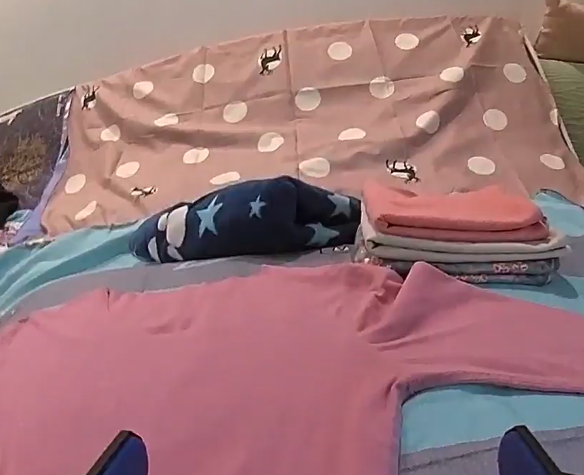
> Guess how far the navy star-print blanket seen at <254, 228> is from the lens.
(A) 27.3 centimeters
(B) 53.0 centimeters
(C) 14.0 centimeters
(B)
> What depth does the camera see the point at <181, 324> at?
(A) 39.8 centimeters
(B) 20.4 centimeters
(A)
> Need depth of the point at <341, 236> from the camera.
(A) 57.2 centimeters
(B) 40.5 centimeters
(A)
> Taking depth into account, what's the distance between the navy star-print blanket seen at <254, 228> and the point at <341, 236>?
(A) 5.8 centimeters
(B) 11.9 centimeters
(B)
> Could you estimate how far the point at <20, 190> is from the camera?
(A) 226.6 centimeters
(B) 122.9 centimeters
(B)
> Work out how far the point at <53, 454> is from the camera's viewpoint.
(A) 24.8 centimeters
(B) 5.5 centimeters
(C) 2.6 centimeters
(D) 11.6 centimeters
(A)
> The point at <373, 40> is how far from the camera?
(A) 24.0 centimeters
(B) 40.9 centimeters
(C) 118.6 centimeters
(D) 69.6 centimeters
(C)
